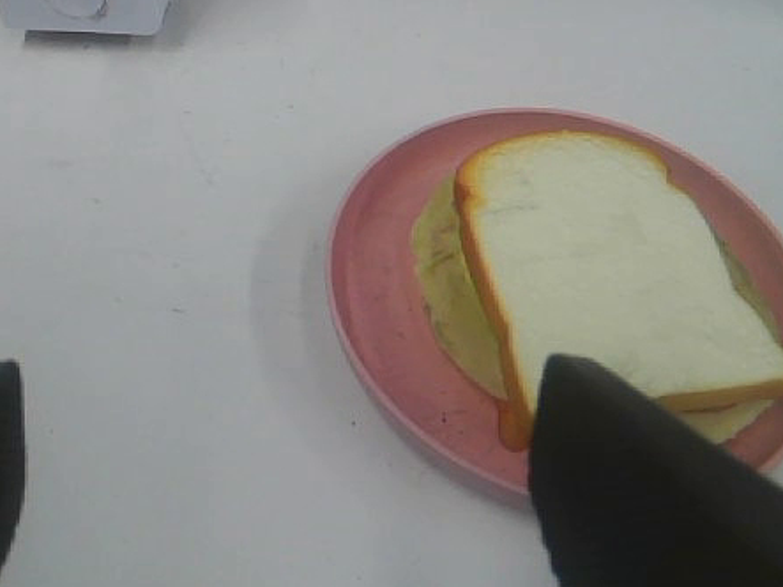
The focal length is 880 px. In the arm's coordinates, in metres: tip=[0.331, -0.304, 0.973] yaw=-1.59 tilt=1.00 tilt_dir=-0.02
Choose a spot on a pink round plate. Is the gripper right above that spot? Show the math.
Pink round plate: pixel (372, 299)
Spot straight below the gripper: below the picture
Gap right in the picture ≈ 0.050 m
Gap up in the picture ≈ 0.157 m
Picture right, in the arm's axes = (cos(yaw), sin(yaw)) = (cos(-1.59), sin(-1.59)) = (-0.019, -1.000)
Picture up, in the arm's axes = (-sin(yaw), cos(yaw)) = (1.000, -0.019)
Move = gap right × picture right + gap up × picture up = 0.050 × (-0.019, -1.000) + 0.157 × (1.000, -0.019) = (0.156, -0.053) m
Target = tip + move = (0.331, -0.304) + (0.156, -0.053) = (0.487, -0.357) m
Length of the move = √(0.156² + (-0.053)²) = 0.165 m
Lined up (within 0.02 m)? 0.165 ≥ 0.02, so no
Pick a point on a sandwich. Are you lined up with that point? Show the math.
Sandwich: pixel (607, 289)
Spot straight below the gripper: below the picture
Gap right in the picture ≈ 0.139 m
Gap up in the picture ≈ 0.136 m
Picture right, in the arm's axes = (cos(yaw), sin(yaw)) = (cos(-1.59), sin(-1.59)) = (-0.019, -1.000)
Picture up, in the arm's axes = (-sin(yaw), cos(yaw)) = (1.000, -0.019)
Move = gap right × picture right + gap up × picture up = 0.139 × (-0.019, -1.000) + 0.136 × (1.000, -0.019) = (0.133, -0.142) m
Target = tip + move = (0.331, -0.304) + (0.133, -0.142) = (0.464, -0.446) m
Length of the move = √(0.133² + (-0.142)²) = 0.195 m
Lined up (within 0.02 m)? 0.195 ≥ 0.02, so no
